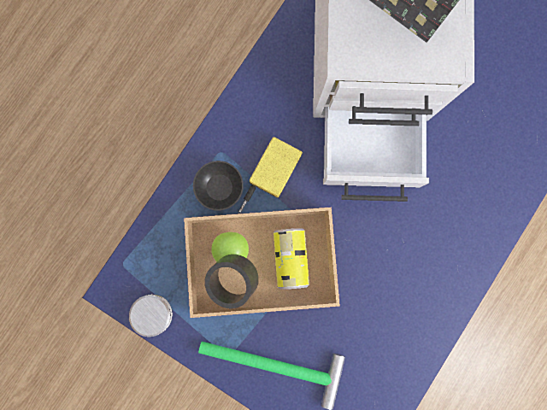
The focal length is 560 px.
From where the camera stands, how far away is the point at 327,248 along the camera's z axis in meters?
1.203

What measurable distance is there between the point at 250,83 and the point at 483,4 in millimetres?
560

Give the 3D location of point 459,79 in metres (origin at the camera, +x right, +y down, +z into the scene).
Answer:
(0.323, -0.219, 0.972)

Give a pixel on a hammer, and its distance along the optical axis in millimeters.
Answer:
(285, 368), 1162 millimeters

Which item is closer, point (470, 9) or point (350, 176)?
point (470, 9)

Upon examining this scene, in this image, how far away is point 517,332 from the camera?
197.6 centimetres

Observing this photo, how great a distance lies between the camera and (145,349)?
1.944 metres

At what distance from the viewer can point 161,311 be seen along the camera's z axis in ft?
3.791

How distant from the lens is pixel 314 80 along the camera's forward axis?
3.997 ft

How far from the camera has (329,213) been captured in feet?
3.747

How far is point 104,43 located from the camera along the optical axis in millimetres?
2045

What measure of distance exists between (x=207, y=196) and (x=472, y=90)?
636 millimetres

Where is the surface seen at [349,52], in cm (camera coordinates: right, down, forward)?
(13.1, -26.5, 97.2)

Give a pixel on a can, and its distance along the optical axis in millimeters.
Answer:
(150, 315), 1154 millimeters

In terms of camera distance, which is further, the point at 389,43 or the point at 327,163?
the point at 327,163

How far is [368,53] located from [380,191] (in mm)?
353

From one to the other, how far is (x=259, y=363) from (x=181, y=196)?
0.390 metres

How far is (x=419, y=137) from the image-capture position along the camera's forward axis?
1.190 metres

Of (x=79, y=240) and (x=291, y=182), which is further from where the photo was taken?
(x=79, y=240)
